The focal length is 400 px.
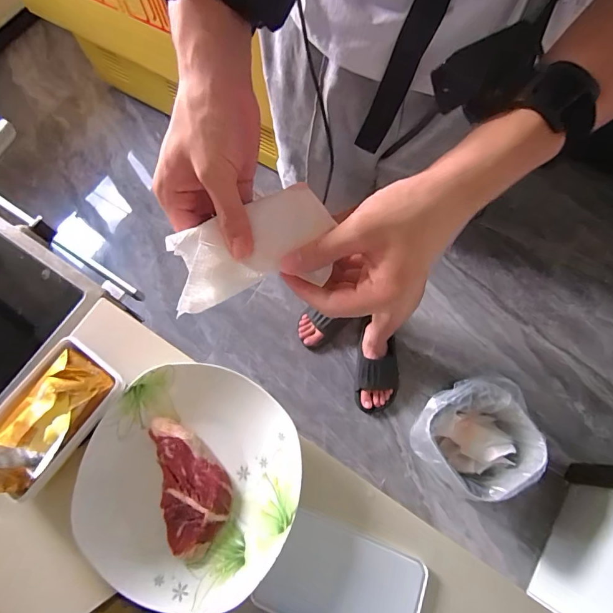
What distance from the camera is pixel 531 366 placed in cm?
125.9

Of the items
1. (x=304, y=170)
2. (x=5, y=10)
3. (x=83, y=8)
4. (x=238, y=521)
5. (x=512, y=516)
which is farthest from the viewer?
(x=5, y=10)

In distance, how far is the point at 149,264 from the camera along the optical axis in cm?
138.6

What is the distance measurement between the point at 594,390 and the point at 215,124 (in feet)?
4.55

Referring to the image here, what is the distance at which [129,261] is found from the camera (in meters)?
1.41

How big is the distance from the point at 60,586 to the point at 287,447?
0.795 ft

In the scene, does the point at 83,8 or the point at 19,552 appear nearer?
the point at 19,552

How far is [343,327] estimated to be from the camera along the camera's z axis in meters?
1.29

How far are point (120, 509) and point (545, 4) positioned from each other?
58.2cm

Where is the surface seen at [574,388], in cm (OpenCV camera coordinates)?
(79.8, 24.5, 123.9)

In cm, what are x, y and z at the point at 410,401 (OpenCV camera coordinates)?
(30.9, 28.8, 122.2)

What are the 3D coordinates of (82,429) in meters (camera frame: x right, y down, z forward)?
(-0.207, 0.113, 0.359)

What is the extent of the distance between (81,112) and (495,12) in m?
1.86

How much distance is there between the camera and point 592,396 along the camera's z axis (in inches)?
48.31

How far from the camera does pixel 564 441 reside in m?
1.15

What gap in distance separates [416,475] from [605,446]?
0.55 metres

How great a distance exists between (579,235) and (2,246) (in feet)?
6.28

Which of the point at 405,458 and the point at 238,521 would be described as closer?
the point at 238,521

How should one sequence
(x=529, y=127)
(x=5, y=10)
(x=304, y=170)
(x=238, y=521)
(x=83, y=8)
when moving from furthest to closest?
(x=5, y=10) > (x=83, y=8) > (x=304, y=170) > (x=238, y=521) > (x=529, y=127)

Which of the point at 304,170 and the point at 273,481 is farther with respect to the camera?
the point at 304,170

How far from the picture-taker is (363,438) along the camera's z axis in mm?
1172

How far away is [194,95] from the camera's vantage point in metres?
0.26

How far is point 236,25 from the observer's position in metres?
0.28
